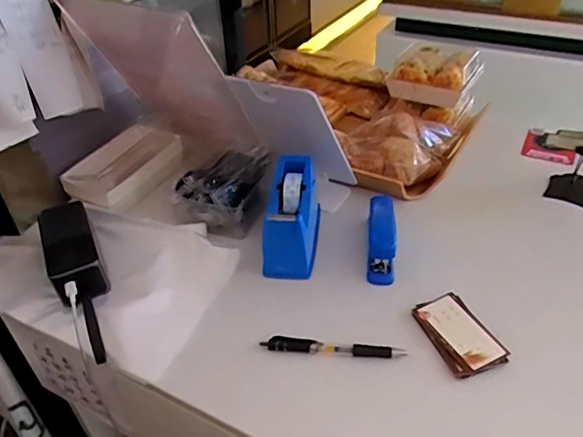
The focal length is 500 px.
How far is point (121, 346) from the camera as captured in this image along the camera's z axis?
0.504 metres

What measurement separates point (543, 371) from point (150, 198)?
1.816 feet

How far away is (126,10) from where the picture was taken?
626mm

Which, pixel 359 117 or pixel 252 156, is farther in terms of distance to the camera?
pixel 359 117

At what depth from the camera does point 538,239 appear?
1.991 feet

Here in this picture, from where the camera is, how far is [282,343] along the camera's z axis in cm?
50.4

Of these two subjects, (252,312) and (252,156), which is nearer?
(252,312)

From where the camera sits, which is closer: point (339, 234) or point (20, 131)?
point (20, 131)

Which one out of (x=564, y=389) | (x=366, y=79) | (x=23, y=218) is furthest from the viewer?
(x=366, y=79)

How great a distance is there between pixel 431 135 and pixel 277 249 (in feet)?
1.075

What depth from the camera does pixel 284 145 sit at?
686 millimetres

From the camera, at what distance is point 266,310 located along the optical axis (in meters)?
0.563

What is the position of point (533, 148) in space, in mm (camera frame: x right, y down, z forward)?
(376, -110, 774)

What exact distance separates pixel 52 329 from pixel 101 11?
14.97 inches

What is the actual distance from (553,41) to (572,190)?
1409 millimetres

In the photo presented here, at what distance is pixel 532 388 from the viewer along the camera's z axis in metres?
0.566

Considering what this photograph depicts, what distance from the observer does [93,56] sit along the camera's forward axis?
2.214 ft

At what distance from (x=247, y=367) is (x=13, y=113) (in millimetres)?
362

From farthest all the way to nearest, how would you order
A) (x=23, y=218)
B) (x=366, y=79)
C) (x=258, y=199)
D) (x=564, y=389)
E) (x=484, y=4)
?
(x=484, y=4)
(x=366, y=79)
(x=23, y=218)
(x=258, y=199)
(x=564, y=389)

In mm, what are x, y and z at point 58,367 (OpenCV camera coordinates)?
(-289, 185, 618)

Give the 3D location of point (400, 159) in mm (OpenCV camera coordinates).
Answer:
(144, -78, 656)

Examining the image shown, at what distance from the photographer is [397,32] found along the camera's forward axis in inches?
84.24

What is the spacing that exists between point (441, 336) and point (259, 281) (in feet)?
0.690
